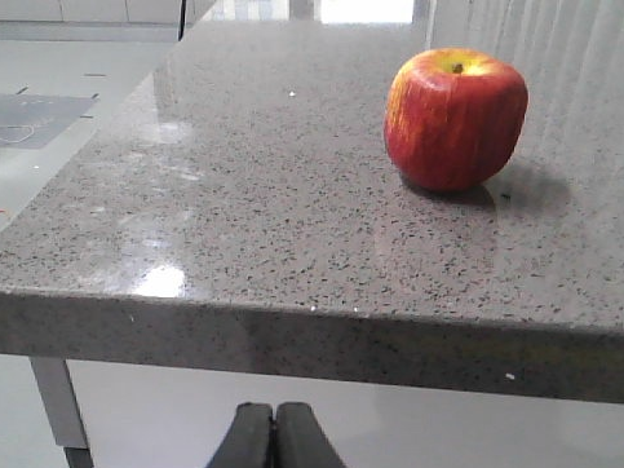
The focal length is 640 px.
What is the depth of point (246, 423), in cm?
10.9
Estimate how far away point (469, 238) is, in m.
0.307
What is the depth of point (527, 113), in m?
0.449
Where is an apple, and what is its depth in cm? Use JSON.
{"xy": [456, 117], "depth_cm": 30.7}
